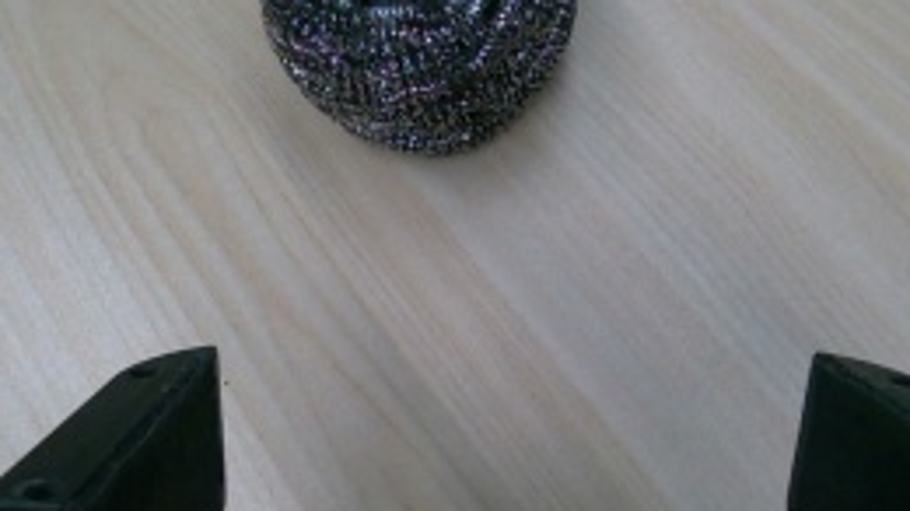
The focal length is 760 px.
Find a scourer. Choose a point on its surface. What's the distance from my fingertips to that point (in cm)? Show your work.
Where the fingertips would meet: at (492, 376), depth ≈ 11.2 cm
Scourer: at (418, 19), depth ≈ 12.8 cm
Ahead = object depth - fingertip depth = 12.8 - 11.2 = 1.6 cm
Right of the fingertips ≈ -1.1 cm
Down from the fingertips ≈ -5.9 cm
Total distance = √(ahead² + right² + down²) = √(1.6² + (-1.1)² + (-5.9)²) = 6.2 cm
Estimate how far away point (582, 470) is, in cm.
14.4
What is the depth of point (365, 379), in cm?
15.0
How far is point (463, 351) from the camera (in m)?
0.151
